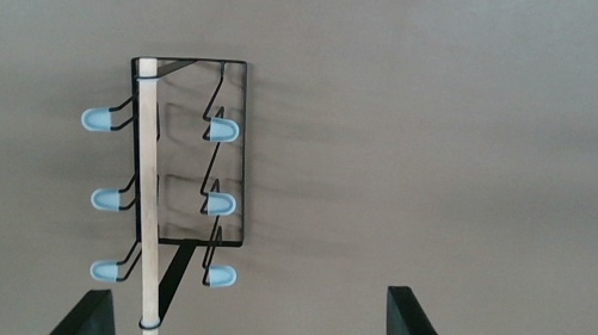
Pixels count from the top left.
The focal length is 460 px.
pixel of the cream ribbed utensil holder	Can't see any cream ribbed utensil holder.
